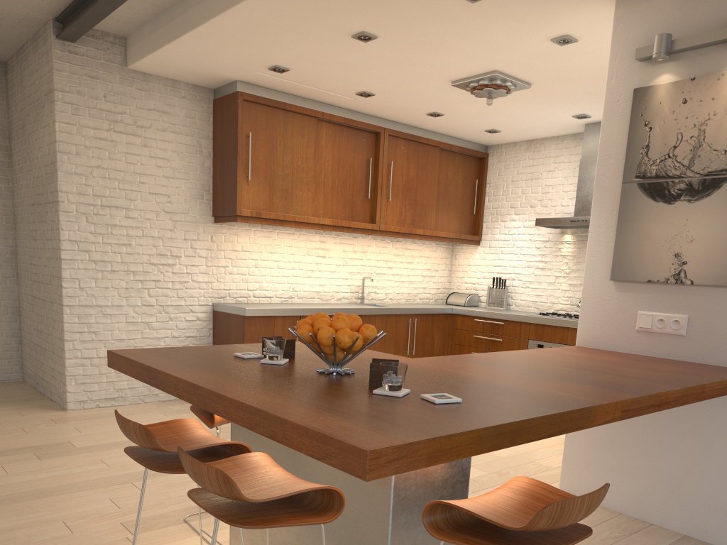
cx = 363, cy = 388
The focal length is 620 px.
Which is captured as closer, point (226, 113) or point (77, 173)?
point (77, 173)

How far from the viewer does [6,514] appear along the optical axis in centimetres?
312

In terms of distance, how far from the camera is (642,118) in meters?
3.26

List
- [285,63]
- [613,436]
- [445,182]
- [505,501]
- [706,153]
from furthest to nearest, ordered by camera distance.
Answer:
[445,182] → [285,63] → [613,436] → [706,153] → [505,501]

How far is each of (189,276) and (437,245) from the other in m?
3.32

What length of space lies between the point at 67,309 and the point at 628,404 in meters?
4.51

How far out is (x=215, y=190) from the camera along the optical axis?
5.65 meters

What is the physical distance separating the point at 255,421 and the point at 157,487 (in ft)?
7.04

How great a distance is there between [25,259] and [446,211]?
14.5 feet

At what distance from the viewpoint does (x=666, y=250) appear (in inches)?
127

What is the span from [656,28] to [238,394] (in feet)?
9.77

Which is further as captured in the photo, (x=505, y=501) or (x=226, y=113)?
(x=226, y=113)

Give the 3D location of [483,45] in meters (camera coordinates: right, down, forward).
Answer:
(0.81, -2.29, 4.15)

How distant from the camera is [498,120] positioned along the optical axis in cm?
611

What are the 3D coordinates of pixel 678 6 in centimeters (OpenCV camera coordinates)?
(158, -192, 311)

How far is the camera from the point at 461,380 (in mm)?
2293

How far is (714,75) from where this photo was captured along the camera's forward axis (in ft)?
9.79

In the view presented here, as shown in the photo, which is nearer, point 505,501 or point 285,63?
point 505,501

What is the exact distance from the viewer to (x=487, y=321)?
6.79 m

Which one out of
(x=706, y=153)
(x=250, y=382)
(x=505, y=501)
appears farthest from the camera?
(x=706, y=153)

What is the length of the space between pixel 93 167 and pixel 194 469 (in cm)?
422

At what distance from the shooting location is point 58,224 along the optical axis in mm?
4937

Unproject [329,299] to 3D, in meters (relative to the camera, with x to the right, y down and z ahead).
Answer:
(-0.38, -0.96, 6.77)
